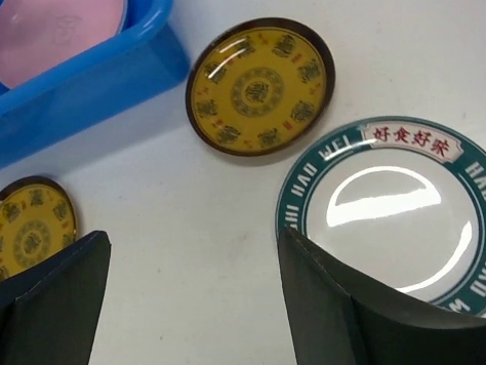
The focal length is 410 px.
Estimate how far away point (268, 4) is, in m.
0.438
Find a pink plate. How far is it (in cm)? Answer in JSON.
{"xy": [67, 6], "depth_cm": 52.2}
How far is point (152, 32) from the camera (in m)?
0.327
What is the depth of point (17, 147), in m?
0.474
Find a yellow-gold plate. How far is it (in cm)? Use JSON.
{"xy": [260, 84], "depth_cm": 41.2}
